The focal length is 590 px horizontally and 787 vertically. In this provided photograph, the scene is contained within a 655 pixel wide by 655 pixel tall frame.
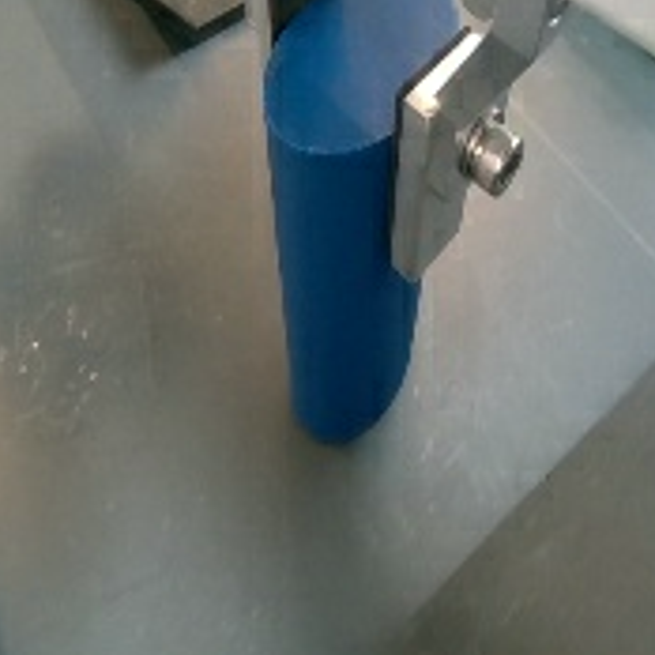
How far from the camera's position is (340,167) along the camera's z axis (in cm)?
11.4

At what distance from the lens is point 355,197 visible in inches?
4.74

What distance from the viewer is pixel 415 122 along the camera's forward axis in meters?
0.107

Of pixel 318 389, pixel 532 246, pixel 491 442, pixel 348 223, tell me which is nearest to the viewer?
pixel 348 223

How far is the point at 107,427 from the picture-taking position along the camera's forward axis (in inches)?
7.81

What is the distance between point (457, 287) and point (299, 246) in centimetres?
10.4

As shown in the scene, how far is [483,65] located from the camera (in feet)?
0.360

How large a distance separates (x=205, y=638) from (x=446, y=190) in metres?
0.121

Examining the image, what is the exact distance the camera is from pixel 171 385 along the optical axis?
20.5cm

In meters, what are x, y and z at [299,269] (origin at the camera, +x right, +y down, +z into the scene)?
(-0.007, -0.011, 0.141)

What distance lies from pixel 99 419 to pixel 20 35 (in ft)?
0.527

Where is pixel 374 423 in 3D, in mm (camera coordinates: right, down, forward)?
(15, 23, 193)

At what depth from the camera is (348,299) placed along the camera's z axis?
0.472 ft

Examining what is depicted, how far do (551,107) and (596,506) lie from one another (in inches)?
5.84

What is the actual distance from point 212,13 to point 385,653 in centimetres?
21.8

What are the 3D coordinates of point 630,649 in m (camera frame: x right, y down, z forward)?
(0.067, 0.053, 0.130)

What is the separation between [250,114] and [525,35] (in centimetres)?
17.0

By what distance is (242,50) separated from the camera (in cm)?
27.0

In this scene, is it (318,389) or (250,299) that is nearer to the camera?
(318,389)

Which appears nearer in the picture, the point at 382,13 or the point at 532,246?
the point at 382,13

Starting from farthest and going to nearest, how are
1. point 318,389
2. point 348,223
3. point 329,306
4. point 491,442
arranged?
point 491,442 > point 318,389 > point 329,306 > point 348,223

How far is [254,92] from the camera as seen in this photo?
0.260 metres

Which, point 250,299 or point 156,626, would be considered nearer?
point 156,626
